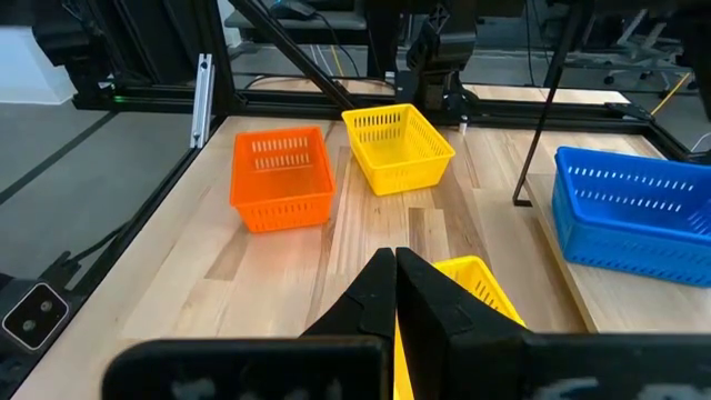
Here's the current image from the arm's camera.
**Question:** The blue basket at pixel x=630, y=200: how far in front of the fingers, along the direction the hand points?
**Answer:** approximately 30.8 centimeters

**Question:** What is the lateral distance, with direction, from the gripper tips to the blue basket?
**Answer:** right by 31.4 centimeters

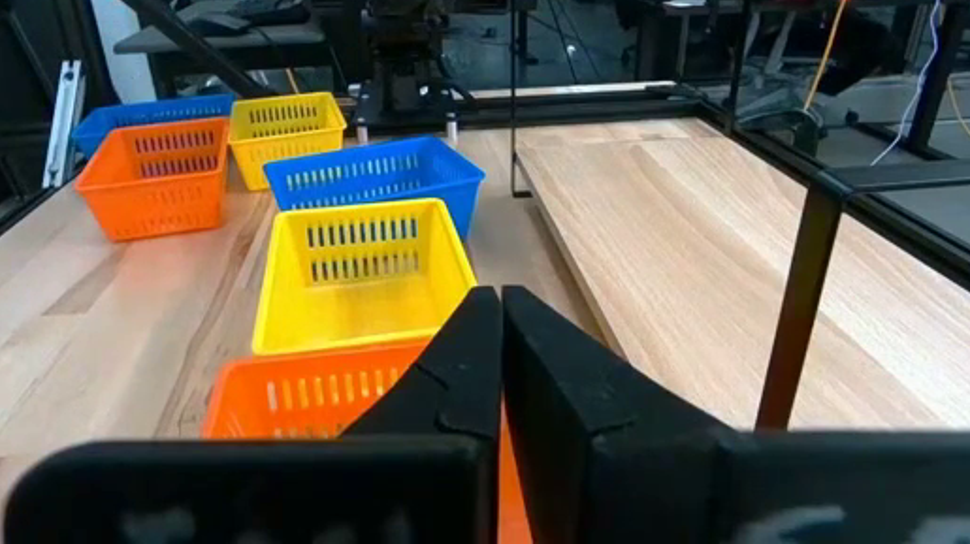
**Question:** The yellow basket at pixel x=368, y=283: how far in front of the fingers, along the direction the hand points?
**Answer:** approximately 29.2 centimeters

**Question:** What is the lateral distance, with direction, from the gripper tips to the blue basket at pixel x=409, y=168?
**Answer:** left by 3.9 centimeters

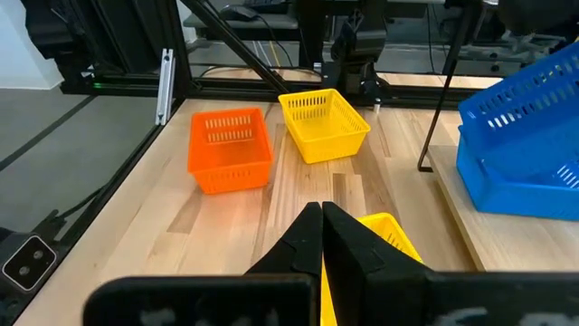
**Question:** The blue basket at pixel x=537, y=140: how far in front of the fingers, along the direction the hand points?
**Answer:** approximately 20.0 centimeters

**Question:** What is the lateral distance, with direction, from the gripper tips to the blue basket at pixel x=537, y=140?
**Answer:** right by 24.6 centimeters

